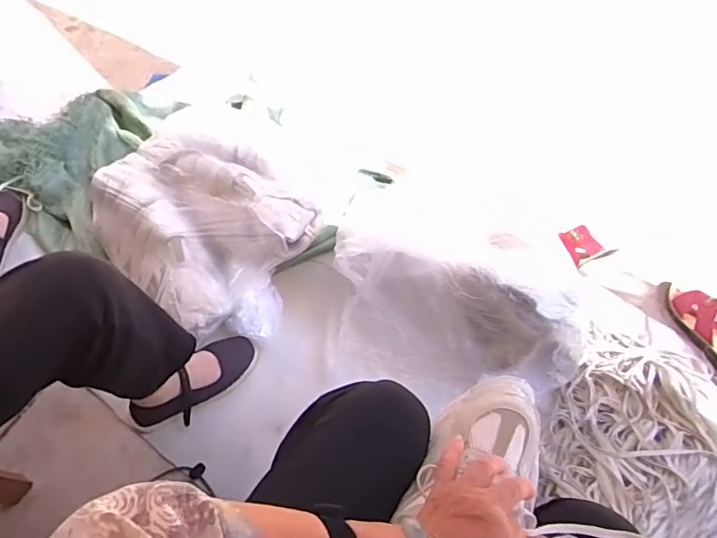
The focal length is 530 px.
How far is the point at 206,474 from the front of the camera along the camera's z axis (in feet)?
2.923

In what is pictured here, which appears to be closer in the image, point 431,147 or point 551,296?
point 551,296

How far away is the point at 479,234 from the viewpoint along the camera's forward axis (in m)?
1.129

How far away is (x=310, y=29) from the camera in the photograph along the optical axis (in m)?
1.609

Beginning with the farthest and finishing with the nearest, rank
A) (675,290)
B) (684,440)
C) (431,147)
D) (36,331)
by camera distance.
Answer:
(431,147), (675,290), (684,440), (36,331)

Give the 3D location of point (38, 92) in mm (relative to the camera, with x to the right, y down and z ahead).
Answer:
(-796, -438, 1327)

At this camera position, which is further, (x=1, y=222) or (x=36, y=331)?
(x=1, y=222)

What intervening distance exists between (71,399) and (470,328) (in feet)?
2.291

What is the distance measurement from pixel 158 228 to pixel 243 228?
0.145 meters

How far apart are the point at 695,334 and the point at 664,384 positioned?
219 millimetres

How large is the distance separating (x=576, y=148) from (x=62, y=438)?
1.404 meters

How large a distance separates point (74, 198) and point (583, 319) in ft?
3.559

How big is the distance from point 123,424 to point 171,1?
1278mm

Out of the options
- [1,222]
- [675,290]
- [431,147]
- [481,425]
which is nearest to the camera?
[481,425]

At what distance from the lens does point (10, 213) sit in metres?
1.100

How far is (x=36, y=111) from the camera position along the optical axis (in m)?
1.280

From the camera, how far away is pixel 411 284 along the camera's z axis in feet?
3.054

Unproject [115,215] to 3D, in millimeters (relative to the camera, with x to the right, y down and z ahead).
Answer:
(-442, -96, 970)

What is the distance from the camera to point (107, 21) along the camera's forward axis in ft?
5.062

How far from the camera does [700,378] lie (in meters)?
1.106

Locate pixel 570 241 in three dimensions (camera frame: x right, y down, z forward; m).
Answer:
(0.470, -0.060, 1.186)

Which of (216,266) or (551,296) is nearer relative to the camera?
(551,296)

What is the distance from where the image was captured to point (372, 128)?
146.9cm
